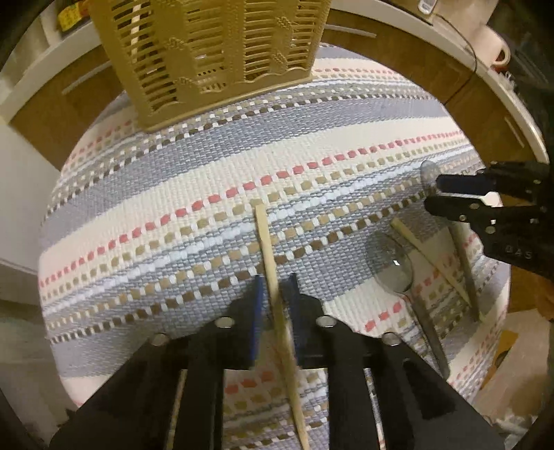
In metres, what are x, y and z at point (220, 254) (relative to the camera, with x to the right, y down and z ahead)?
(-0.037, 0.016, 0.134)

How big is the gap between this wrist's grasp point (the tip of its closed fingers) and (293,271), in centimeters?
1.4

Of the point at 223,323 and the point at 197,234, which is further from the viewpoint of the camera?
the point at 197,234

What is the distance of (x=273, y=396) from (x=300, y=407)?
0.02m

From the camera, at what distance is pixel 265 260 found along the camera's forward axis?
13.5 centimetres

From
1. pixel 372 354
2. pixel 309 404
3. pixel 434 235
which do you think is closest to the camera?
pixel 372 354

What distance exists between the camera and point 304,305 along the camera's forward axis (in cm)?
9.0

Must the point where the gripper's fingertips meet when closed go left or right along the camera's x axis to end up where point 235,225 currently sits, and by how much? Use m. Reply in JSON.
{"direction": "left", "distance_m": 0.028}

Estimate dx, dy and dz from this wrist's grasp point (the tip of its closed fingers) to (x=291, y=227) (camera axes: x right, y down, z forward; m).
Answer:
(0.009, -0.036, 0.013)

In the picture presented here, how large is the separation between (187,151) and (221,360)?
0.499 feet

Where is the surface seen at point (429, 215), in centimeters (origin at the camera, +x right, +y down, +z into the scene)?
(14.0, -1.3, 16.0)

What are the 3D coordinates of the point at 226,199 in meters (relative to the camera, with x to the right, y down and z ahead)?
(-0.035, -0.021, 0.145)

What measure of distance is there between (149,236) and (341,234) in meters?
0.14

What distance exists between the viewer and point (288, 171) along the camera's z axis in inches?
6.12

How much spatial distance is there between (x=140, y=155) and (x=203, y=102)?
0.07 m

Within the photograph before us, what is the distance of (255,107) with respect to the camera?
0.565 feet

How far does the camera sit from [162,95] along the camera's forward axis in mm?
129

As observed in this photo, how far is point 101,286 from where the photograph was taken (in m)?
0.12

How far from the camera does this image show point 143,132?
0.15 meters

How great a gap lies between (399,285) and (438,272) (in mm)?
49

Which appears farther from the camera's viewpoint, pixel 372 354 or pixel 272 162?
pixel 272 162

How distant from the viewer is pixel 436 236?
155 millimetres

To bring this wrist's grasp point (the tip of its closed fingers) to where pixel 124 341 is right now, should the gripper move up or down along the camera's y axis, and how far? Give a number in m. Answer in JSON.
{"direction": "down", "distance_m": 0.045}

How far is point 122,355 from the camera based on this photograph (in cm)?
10.4

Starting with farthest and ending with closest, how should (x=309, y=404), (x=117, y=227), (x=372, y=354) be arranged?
(x=117, y=227) > (x=309, y=404) > (x=372, y=354)

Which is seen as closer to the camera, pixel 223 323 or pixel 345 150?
pixel 223 323
